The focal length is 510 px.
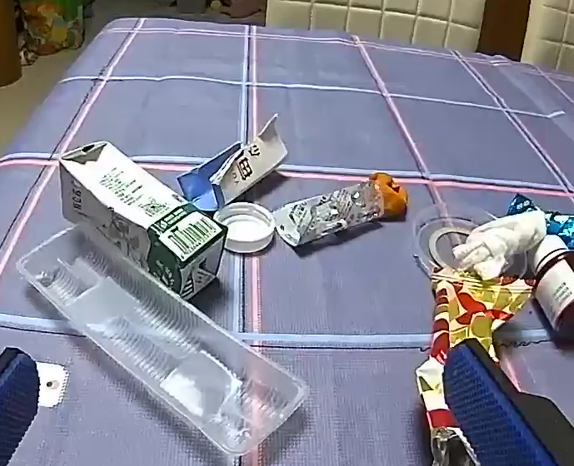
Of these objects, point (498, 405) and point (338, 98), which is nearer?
point (498, 405)

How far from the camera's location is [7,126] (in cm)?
184.7

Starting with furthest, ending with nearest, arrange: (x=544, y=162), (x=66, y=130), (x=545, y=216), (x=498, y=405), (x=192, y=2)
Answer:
(x=192, y=2) > (x=544, y=162) > (x=66, y=130) > (x=545, y=216) > (x=498, y=405)

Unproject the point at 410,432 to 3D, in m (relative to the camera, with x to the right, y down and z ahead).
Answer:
(0.063, 0.101, 0.240)

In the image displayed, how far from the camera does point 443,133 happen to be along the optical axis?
495mm

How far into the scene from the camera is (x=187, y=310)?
265mm

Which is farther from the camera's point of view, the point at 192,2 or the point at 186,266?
the point at 192,2

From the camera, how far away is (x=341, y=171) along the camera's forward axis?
41.5cm

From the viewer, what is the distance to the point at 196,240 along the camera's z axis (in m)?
0.262

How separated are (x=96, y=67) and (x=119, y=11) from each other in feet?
9.786

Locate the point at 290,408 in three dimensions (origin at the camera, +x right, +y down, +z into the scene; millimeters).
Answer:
(3, 83, 233)

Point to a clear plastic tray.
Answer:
(157, 346)

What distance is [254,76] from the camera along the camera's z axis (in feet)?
1.788

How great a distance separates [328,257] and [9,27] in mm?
2369

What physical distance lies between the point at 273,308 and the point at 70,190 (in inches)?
5.48

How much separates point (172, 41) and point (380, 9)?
0.397 m

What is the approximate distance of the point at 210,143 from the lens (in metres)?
0.425

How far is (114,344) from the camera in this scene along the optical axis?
258 mm
